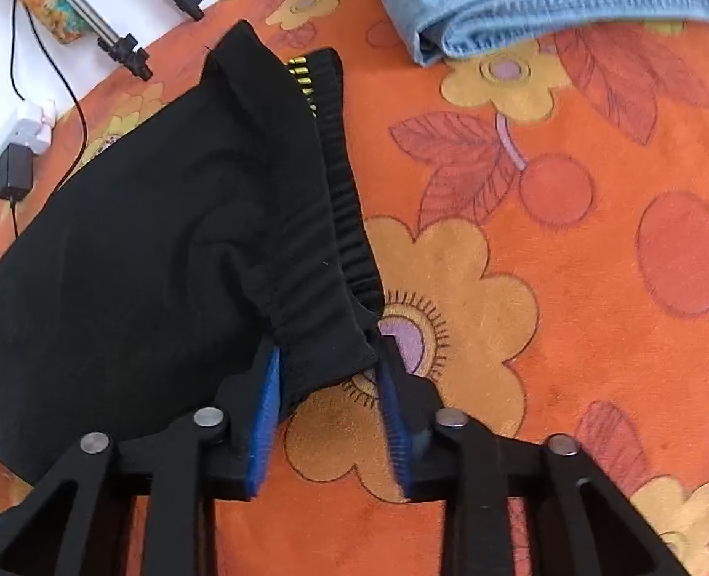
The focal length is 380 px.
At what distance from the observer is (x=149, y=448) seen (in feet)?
0.219

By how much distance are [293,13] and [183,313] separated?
23.7 centimetres

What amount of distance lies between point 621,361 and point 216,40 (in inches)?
13.78

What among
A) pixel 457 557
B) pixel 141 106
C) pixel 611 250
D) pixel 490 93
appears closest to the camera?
pixel 457 557

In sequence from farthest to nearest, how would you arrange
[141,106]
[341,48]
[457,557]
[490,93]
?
[141,106] → [341,48] → [490,93] → [457,557]

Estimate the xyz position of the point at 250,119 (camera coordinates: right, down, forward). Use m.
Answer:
(-0.050, -0.083, 0.169)

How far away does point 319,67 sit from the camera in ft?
0.577

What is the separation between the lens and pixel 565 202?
0.410 feet

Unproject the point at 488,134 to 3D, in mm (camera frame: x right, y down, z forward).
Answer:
(58, -63, 145)

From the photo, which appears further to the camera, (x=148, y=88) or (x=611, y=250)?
(x=148, y=88)

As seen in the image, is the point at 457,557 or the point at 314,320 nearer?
the point at 457,557

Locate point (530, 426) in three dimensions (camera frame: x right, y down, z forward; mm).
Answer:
(57, 45, 107)

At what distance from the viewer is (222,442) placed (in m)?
0.073

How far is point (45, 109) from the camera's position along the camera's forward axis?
33.3cm

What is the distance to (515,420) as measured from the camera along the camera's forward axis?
11.0cm

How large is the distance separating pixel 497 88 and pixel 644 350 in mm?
128

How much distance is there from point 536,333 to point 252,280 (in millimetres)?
106

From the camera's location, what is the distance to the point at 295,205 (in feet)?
0.478

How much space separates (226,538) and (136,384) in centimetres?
7.9

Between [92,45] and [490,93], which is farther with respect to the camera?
[92,45]

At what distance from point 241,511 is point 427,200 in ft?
0.474

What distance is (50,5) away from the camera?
200 millimetres

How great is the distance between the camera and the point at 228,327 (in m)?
0.143
